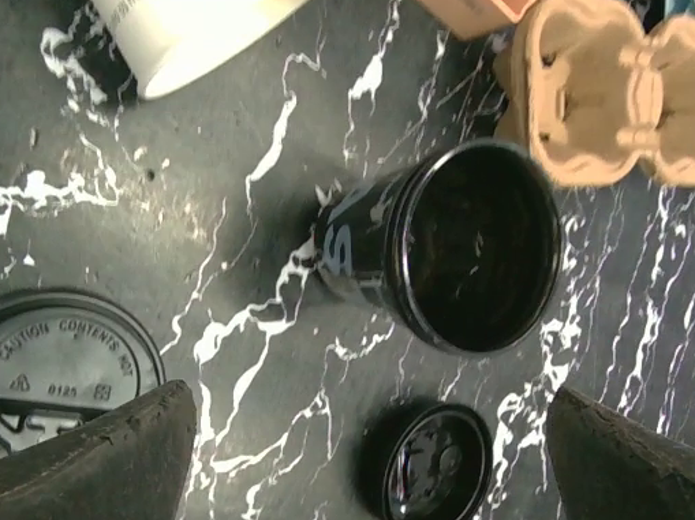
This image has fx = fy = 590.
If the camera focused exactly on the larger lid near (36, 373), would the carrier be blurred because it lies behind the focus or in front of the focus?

behind the focus

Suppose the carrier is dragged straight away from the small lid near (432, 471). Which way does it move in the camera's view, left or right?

right

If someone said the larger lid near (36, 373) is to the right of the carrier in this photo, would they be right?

no

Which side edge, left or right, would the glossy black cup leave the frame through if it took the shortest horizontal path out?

right

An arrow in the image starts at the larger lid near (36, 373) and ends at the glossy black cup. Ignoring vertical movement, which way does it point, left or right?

right

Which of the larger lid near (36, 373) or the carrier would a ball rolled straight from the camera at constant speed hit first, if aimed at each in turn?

the larger lid

